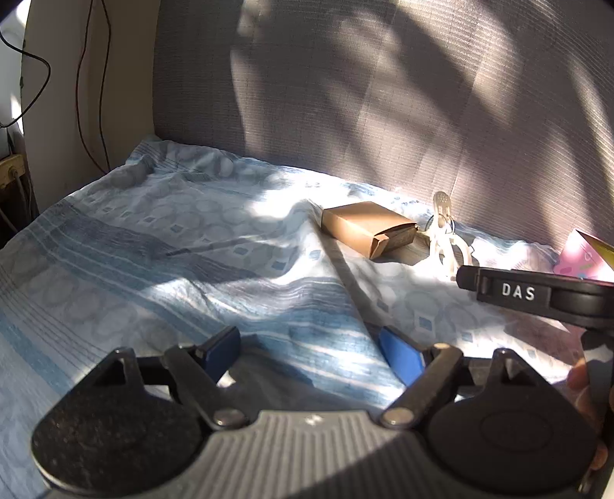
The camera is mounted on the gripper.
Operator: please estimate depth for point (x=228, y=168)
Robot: That's 0.355 meters.
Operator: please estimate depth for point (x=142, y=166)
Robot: That's 0.329 meters.
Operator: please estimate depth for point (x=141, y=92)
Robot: That's 0.332 meters.
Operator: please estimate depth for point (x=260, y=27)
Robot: That's 0.269 meters.
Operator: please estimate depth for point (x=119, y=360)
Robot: That's 0.077 meters.
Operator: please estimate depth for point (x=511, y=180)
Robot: That's 0.301 meters.
